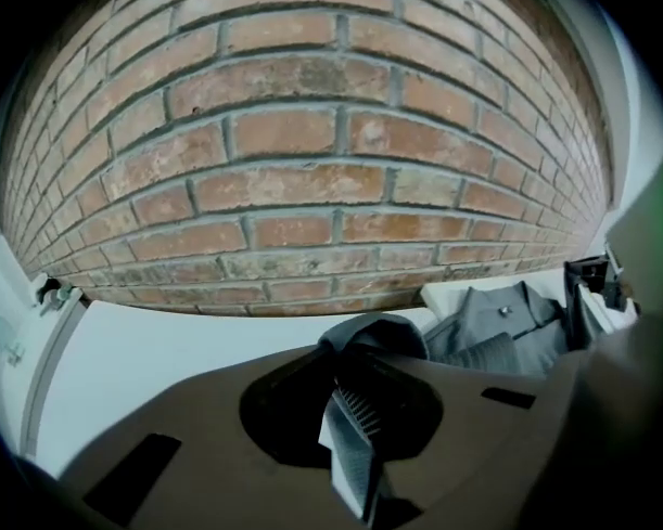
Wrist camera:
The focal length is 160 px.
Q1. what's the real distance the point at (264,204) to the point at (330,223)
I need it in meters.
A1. 0.09 m

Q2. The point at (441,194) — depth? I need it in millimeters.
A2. 199 mm

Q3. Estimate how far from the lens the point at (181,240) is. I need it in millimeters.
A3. 190 mm

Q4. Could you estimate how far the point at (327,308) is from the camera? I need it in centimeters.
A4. 33 cm

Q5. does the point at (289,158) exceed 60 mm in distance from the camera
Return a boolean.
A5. true

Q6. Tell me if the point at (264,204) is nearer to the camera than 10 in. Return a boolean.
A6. true

